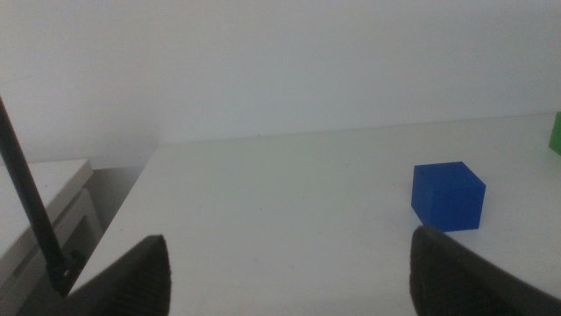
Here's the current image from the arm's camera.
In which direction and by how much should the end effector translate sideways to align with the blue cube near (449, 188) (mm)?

Right 154 millimetres

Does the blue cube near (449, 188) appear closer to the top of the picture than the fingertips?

Yes

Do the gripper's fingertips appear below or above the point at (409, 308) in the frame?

Above

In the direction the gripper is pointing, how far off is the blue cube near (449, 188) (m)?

Around 0.237 metres

